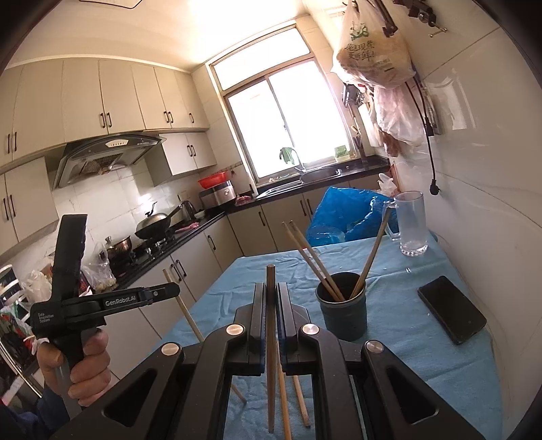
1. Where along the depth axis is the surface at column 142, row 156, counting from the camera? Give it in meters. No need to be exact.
1.5 metres.
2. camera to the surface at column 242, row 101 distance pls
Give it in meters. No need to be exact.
2.0 metres.
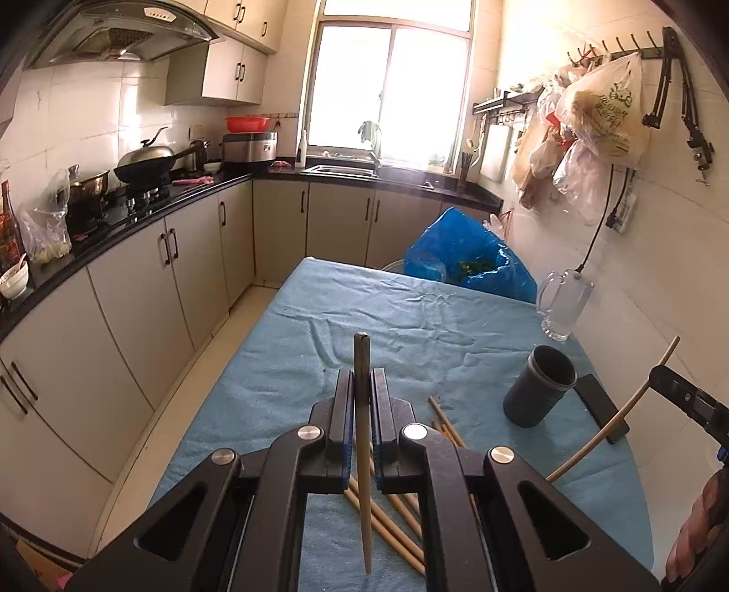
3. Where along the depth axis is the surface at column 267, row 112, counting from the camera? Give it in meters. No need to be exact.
1.6 metres.
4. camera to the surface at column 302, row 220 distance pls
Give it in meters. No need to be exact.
1.6 metres.
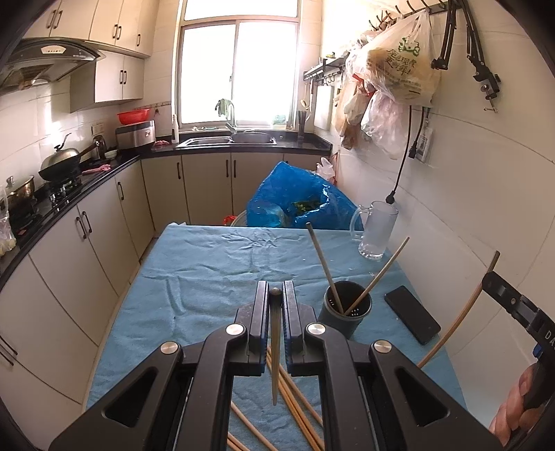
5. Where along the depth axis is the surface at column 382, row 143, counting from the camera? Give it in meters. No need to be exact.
0.6 metres.
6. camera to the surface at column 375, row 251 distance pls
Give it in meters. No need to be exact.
0.6 metres.
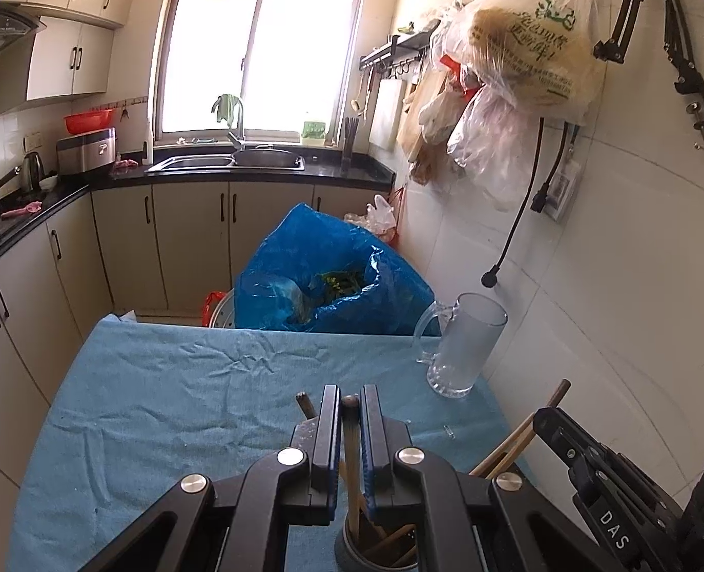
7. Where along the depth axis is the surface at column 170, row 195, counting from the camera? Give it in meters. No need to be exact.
1.2 metres.
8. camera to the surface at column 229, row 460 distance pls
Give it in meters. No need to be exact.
0.3 metres.
